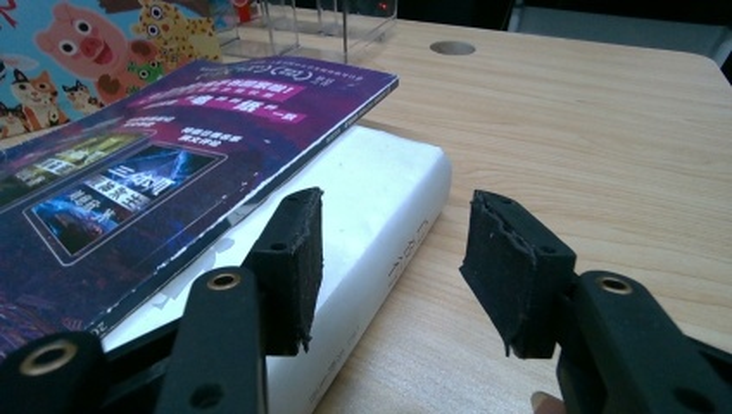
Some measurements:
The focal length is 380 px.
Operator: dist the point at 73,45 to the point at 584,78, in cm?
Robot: roughly 42.1 cm
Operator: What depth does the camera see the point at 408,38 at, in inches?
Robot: roughly 17.3 in
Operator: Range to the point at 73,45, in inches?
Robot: roughly 10.5 in
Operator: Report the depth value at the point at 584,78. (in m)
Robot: roughly 0.346 m
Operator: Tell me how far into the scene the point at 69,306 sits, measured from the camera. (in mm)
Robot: roughly 107 mm
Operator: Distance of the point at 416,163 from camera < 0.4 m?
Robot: yes
